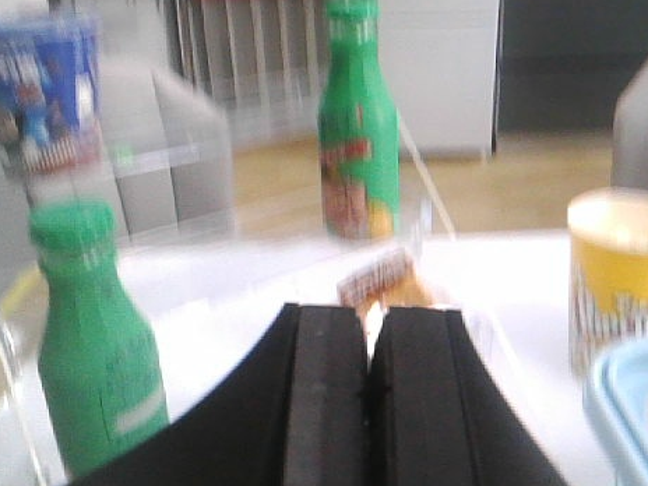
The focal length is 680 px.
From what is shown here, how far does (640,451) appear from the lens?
35.6 cm

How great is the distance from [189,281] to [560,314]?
1.581 feet

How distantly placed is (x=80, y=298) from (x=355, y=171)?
23.3cm

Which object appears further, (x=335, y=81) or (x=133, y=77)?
(x=133, y=77)

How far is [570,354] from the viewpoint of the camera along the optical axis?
703 mm

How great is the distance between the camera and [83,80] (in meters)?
0.484

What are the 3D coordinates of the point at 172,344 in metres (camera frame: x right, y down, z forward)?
(-0.172, 0.115, 0.811)

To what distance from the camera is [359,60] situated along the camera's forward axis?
0.498 metres

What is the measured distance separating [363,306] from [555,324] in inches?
14.13

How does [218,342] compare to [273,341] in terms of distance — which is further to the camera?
[218,342]

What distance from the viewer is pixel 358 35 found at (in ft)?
1.591

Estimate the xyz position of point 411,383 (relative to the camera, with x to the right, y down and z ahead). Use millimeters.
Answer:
(12, 19, 92)

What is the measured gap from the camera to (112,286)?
1.304 ft

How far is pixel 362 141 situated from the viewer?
522 mm

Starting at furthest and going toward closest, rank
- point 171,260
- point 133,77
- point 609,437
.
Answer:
point 133,77, point 171,260, point 609,437

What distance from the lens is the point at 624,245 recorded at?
0.582 meters

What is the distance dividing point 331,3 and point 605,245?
1.041 ft

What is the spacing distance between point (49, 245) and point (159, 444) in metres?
0.319

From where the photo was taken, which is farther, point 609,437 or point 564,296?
point 564,296

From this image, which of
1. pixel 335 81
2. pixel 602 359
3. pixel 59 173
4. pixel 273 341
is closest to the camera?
pixel 273 341

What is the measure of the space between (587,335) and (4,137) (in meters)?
0.527

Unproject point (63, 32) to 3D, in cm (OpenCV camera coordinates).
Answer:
(-17.2, -14.0, 46.3)

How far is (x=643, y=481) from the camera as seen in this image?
33.7cm
